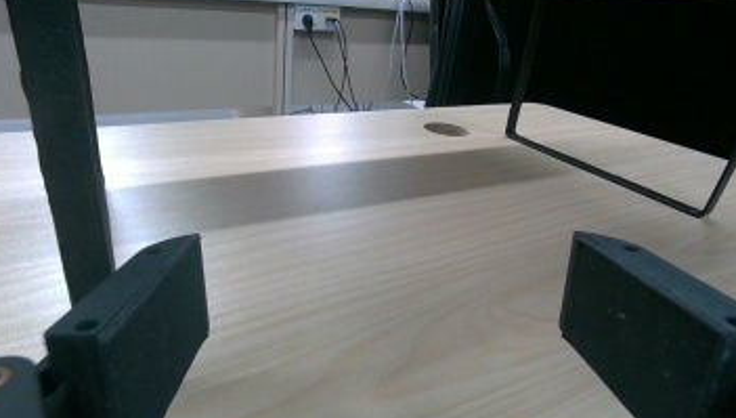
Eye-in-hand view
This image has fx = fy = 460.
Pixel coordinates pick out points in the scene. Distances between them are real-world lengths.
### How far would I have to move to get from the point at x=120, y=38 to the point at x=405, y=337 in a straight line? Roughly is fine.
Around 1253 mm, point to point.

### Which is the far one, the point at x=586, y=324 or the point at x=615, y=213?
the point at x=615, y=213

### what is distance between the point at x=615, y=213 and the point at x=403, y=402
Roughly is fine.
roughly 319 mm

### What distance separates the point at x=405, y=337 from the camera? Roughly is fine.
Looks like 241 mm.

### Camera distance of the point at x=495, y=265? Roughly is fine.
Maybe 318 mm.

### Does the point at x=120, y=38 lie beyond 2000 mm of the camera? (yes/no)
No

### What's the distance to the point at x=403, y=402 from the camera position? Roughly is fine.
I'd say 202 mm.

